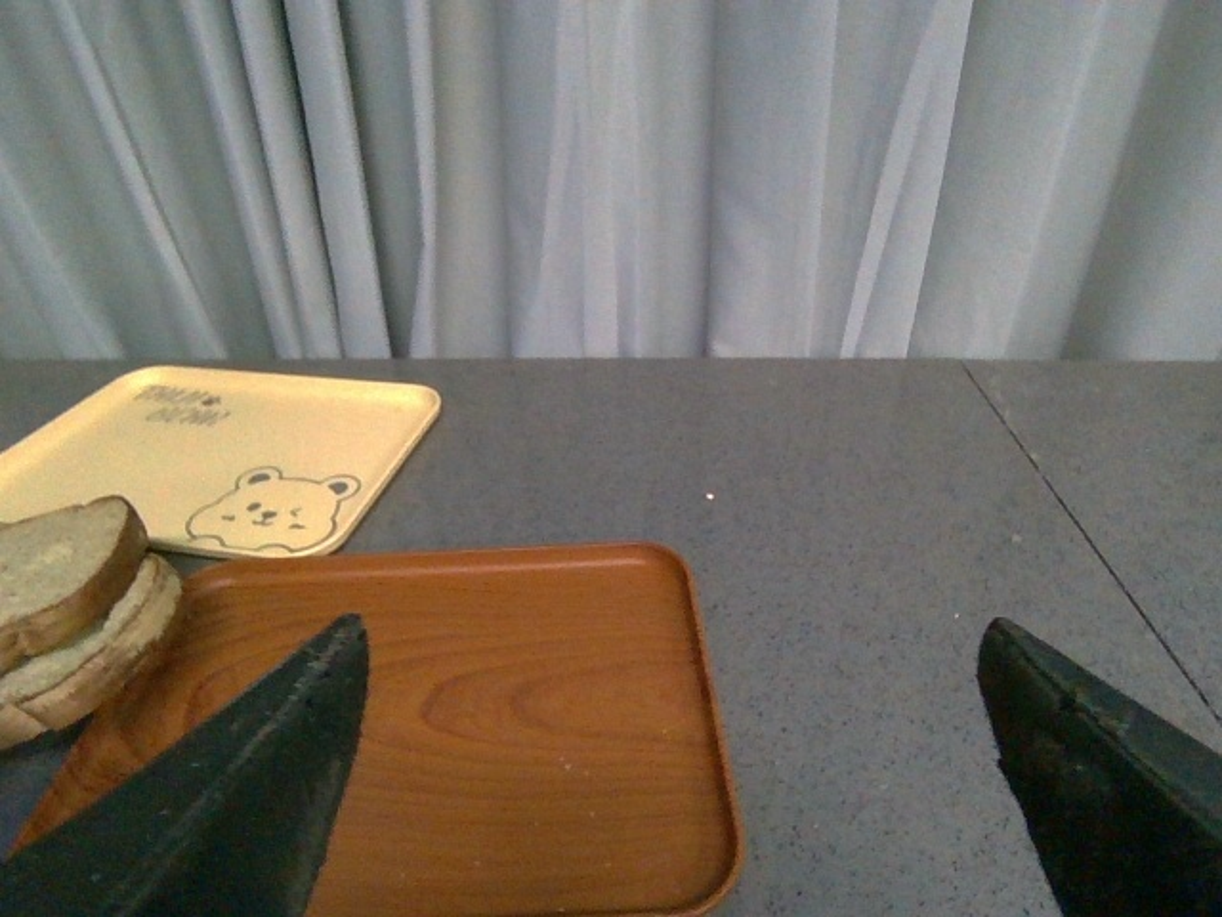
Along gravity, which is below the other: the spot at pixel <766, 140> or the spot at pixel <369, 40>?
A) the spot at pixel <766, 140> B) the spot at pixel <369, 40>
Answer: A
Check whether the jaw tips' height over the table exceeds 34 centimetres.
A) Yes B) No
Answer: B
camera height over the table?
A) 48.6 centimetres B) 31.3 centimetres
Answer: B
